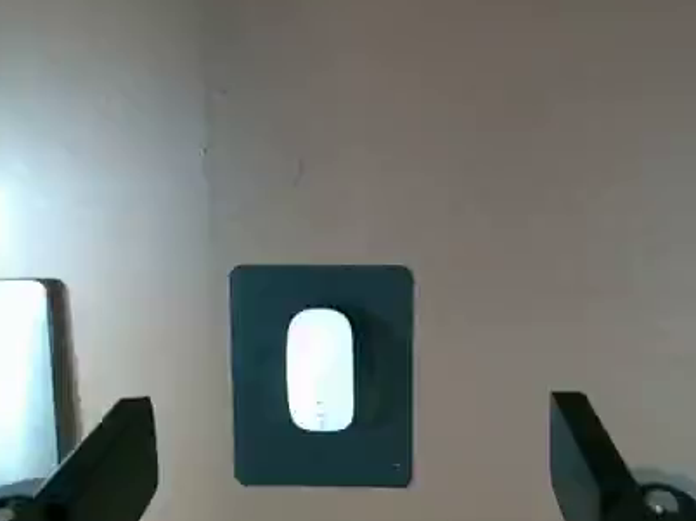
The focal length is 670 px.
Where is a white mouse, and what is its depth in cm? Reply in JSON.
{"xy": [321, 336], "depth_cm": 57.9}
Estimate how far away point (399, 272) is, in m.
0.595
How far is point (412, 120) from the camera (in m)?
0.582
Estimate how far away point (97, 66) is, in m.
0.586
